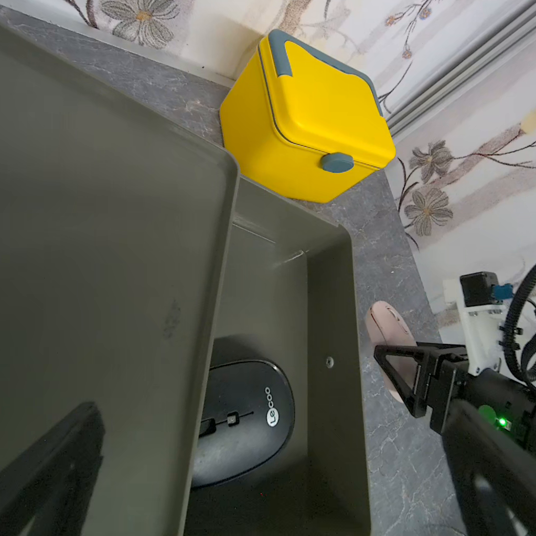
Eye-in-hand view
Input: For alignment with the black mouse, how should the TCP move sideways and vertically in the tool frame? Answer in m.
Output: Left 0.014 m; down 0.103 m
Input: After a 0.1 m push forward along its pointing axis, is the end effector still shy of the black mouse? Yes or no?
Output: No
Input: Ignoring left-right and up-down, how far ahead of the fingers along the gripper's pointing direction is the yellow plastic box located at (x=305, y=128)? Answer in m.
Output: Approximately 0.357 m
